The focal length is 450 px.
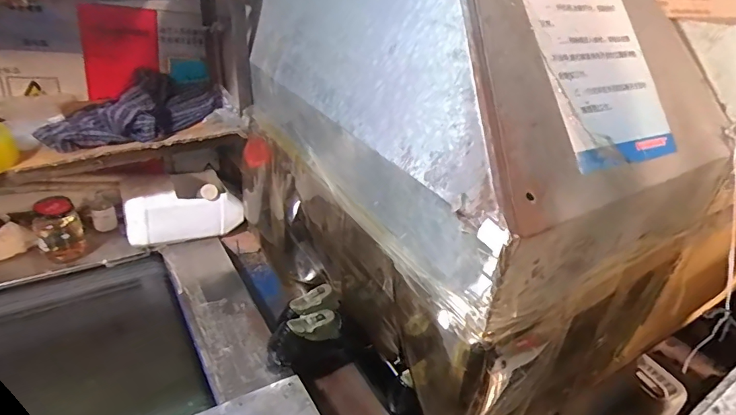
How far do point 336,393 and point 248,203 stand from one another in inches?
19.97

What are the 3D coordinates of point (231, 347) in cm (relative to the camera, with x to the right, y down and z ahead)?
(-24.8, 25.4, 81.1)

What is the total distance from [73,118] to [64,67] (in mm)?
110

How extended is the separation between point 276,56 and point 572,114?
550 mm

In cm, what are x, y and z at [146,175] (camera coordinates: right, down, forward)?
(-54.4, -7.8, 109.3)

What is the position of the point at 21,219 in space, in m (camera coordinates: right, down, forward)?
(-0.749, 0.027, 0.964)

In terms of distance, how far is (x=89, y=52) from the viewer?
0.96 metres

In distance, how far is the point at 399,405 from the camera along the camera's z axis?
0.82m

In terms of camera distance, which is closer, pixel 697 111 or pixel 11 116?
pixel 697 111

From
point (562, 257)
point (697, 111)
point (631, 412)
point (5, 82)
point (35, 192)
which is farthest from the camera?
point (631, 412)

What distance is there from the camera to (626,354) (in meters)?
0.94

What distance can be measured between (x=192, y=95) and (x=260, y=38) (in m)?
0.24

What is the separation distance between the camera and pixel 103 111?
0.86m

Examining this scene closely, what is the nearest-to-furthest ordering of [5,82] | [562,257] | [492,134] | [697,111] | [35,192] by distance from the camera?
[492,134] → [562,257] → [697,111] → [5,82] → [35,192]

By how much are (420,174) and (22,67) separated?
0.84 m

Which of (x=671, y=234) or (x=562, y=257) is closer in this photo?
(x=562, y=257)

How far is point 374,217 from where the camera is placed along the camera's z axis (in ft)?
2.13

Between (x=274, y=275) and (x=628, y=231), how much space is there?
766 millimetres

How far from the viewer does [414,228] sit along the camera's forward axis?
1.884ft

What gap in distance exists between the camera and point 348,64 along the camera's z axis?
665 mm

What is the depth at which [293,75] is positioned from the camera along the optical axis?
0.79 meters

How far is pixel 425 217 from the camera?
0.55 meters

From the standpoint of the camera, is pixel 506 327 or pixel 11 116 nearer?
pixel 506 327
